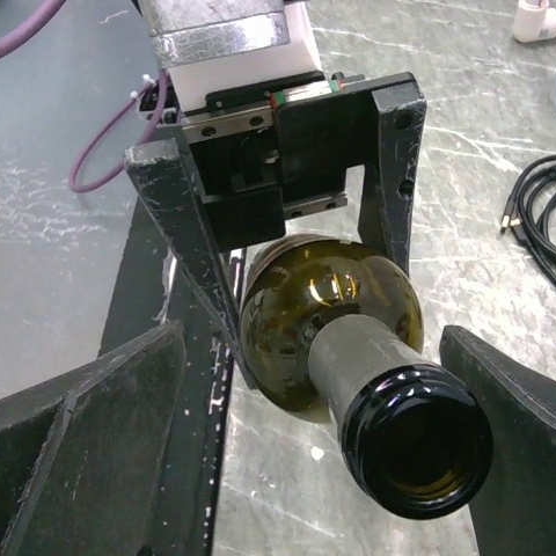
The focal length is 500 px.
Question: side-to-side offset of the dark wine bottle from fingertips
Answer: Estimate: 0.1 in left.

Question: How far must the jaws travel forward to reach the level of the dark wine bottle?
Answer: It's 0.6 in.

